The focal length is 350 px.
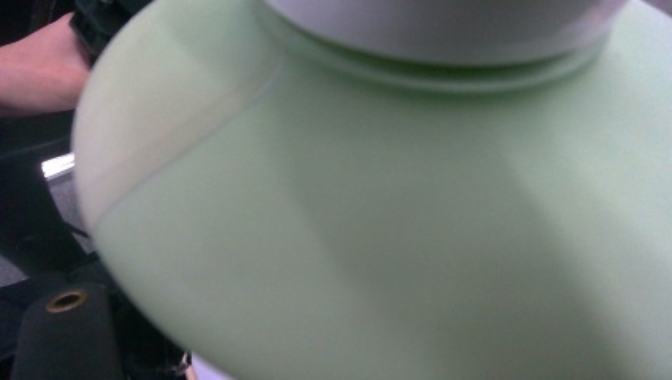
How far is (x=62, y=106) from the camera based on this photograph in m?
0.272

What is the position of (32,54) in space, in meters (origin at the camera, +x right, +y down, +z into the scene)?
(-0.228, -0.102, 0.258)

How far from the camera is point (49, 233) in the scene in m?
0.409

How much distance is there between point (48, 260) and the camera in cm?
42.6

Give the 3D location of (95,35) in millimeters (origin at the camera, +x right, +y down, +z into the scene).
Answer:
(-169, -109, 241)

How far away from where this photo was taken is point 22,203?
366 millimetres

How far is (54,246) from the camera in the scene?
420 mm

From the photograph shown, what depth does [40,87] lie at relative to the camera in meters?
0.261

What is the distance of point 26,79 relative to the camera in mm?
261

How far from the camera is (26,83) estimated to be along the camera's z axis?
26.2 cm

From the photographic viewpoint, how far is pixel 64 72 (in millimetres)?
257
